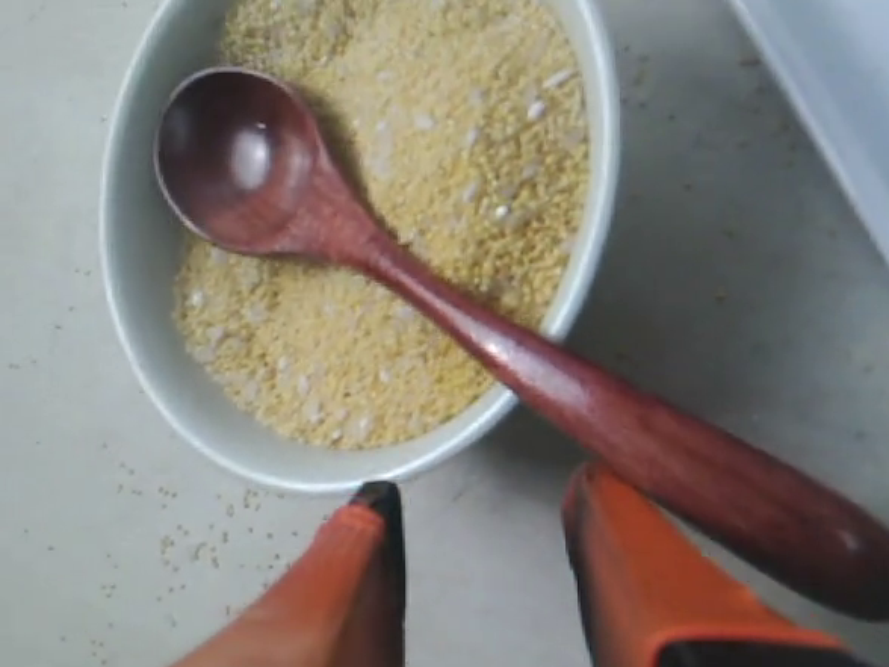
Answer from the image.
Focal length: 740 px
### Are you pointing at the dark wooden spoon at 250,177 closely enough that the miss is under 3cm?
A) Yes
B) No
B

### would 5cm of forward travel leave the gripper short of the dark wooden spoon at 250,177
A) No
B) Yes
B

